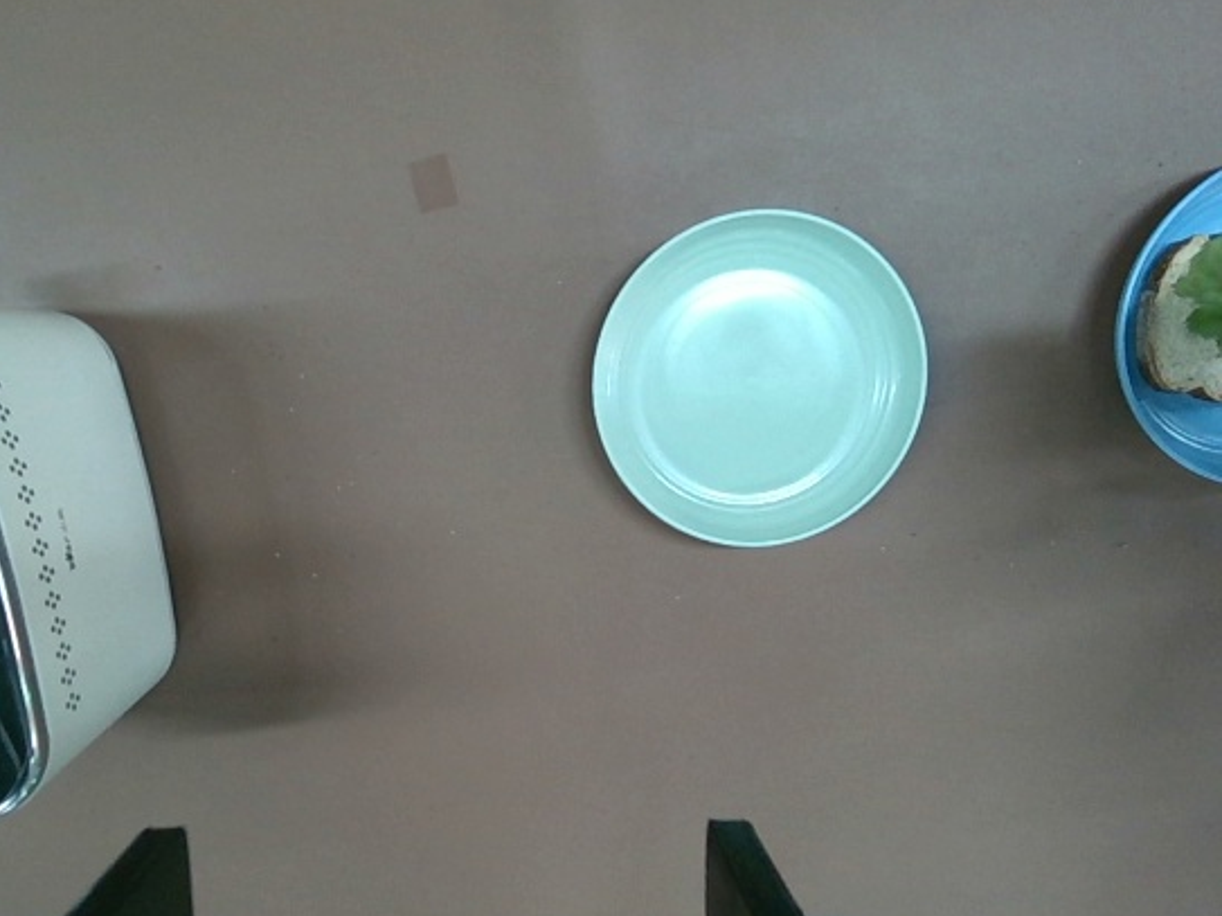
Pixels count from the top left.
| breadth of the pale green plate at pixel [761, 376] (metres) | 0.200 |
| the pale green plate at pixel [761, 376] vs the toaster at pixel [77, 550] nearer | toaster |
